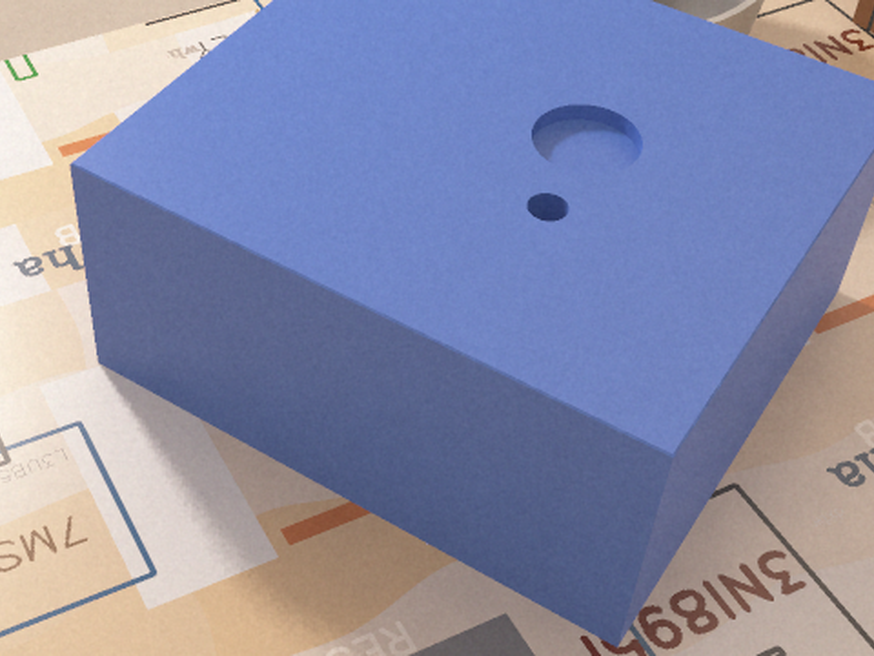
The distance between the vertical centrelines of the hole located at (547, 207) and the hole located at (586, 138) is 0.030 meters.
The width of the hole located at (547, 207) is 0.011 meters.
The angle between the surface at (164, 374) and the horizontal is 90 degrees.
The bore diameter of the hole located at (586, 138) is 0.029 meters.
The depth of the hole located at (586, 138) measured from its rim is 0.005 meters.
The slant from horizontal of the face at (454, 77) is 0 degrees.
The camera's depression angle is 46 degrees.
